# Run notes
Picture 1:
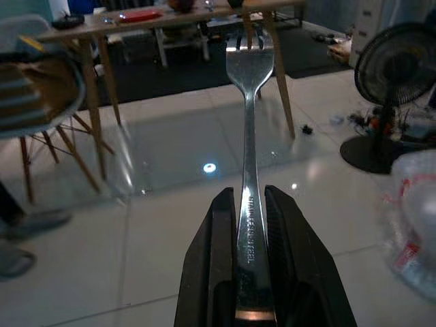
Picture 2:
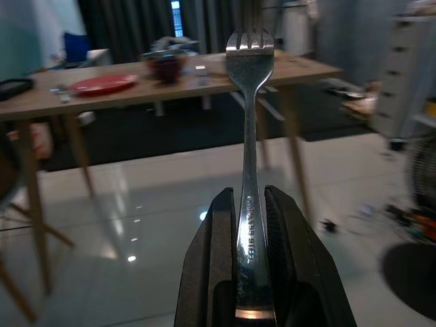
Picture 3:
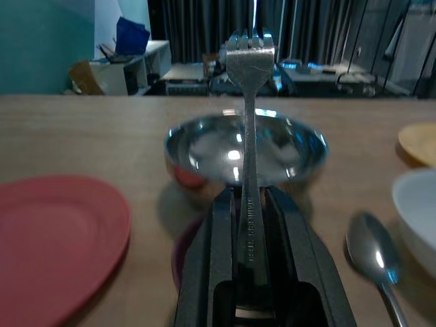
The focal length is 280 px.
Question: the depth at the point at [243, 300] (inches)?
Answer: approx. 3.2 inches

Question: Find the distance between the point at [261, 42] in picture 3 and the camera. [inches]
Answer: approx. 5.7 inches

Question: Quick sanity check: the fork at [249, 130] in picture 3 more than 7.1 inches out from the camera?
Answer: no

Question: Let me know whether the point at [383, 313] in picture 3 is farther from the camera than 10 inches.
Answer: no

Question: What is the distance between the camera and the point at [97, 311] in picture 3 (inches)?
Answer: approx. 7.1 inches

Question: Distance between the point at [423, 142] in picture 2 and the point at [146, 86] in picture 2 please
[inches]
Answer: approx. 33.6 inches

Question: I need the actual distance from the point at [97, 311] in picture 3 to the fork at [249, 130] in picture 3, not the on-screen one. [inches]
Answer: approx. 6.0 inches

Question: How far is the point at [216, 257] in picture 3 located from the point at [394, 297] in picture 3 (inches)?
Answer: approx. 6.8 inches

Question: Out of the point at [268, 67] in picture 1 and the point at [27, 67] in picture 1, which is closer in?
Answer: the point at [268, 67] in picture 1

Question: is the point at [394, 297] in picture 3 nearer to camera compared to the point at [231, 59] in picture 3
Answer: no

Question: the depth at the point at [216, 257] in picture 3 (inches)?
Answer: approx. 2.7 inches

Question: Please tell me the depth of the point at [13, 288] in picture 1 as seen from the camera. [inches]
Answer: approx. 37.6 inches

